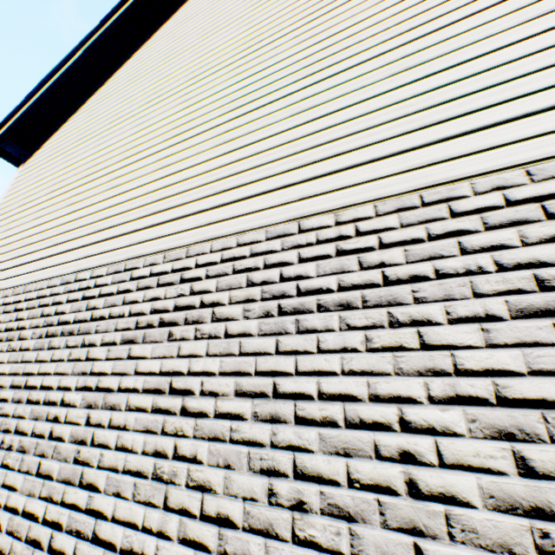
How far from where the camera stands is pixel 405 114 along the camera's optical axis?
1.96 meters

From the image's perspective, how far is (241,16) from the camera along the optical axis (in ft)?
13.2

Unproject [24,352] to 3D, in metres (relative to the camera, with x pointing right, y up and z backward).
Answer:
(-2.55, -0.76, -2.80)

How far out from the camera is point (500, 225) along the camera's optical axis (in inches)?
55.2

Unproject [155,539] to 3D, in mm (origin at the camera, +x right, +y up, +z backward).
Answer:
(-654, -1408, -1489)

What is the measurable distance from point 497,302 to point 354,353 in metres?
0.69

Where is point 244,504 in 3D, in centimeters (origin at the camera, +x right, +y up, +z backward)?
(-17, -113, -138)

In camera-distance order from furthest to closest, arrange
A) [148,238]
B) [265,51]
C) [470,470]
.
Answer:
[265,51] → [148,238] → [470,470]

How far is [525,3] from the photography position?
6.29 feet

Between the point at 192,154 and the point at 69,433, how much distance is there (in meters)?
2.73

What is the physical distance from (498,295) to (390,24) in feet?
8.55

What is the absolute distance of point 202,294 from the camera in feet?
6.84

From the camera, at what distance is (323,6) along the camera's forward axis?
312cm

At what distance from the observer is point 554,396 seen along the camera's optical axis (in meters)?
1.07

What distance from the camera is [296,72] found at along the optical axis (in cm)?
280

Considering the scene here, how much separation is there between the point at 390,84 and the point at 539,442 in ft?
7.85

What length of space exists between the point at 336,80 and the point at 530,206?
1.91m

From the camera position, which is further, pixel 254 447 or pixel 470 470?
pixel 254 447

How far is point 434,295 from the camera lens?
140 cm

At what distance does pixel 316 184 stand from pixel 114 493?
242 centimetres

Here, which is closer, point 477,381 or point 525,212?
point 477,381

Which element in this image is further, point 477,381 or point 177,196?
point 177,196

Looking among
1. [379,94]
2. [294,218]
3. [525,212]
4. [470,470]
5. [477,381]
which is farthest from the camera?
[379,94]
